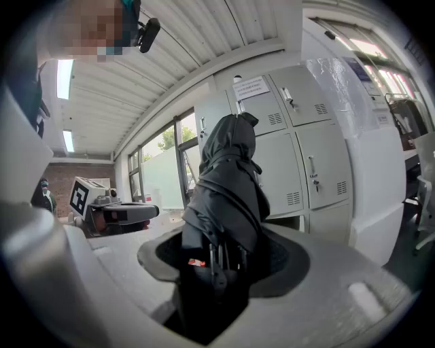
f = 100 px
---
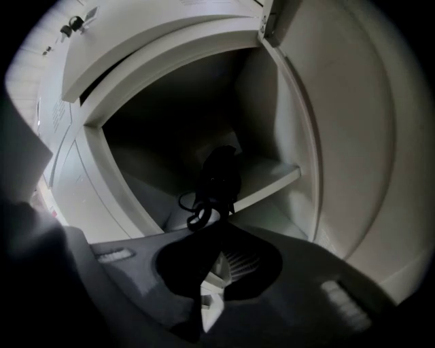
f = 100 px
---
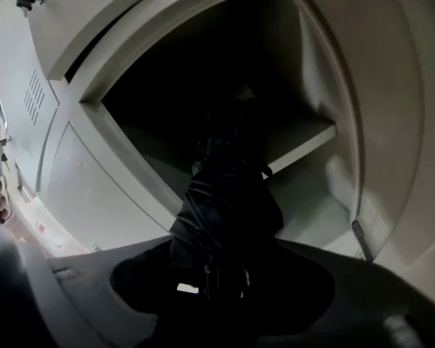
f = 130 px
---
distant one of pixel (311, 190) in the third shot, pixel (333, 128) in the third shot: Pixel (311, 190) in the third shot.
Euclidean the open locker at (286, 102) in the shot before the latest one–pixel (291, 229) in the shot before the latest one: 325 mm.
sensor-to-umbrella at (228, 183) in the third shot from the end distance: 93 mm.
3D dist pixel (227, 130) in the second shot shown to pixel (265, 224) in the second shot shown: 414 mm.
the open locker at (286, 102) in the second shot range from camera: 121 mm.
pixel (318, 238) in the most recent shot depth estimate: 237 mm.
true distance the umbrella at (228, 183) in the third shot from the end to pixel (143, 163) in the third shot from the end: 3185 mm.
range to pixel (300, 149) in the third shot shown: 174 mm.
